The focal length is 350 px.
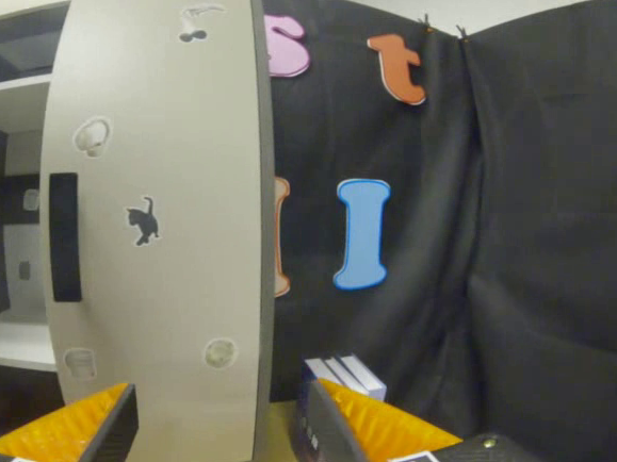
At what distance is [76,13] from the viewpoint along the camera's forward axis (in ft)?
1.048

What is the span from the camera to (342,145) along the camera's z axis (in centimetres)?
81.6

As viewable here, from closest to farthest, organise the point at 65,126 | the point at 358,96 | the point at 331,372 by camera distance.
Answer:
the point at 65,126, the point at 331,372, the point at 358,96

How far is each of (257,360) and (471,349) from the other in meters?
0.806

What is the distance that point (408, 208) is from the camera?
0.887 meters

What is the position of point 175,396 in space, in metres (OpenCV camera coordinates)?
(-0.165, 0.254, 0.380)

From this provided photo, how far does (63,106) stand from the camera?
12.74 inches

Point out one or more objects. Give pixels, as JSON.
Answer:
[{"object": "box", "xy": [344, 379]}]

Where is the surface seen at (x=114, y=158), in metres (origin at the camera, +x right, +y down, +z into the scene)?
(-0.226, -0.104, 0.351)

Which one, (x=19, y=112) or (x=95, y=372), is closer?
(x=95, y=372)

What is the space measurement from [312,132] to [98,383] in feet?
2.387

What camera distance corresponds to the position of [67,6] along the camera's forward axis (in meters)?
0.320

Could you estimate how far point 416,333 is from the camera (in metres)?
0.919

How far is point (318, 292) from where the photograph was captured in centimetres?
83.3

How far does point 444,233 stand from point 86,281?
840mm

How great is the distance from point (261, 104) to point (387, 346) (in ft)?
2.551

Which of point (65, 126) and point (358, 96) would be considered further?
point (358, 96)

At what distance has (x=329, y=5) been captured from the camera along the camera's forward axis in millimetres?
799
